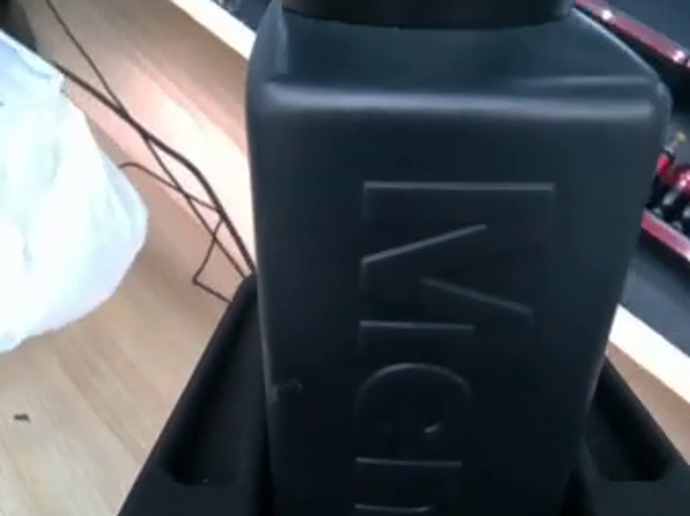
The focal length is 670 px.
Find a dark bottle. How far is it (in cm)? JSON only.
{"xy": [431, 166], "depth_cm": 5.6}
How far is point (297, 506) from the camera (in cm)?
7.9
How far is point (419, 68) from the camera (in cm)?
5.6
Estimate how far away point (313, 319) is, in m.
0.065
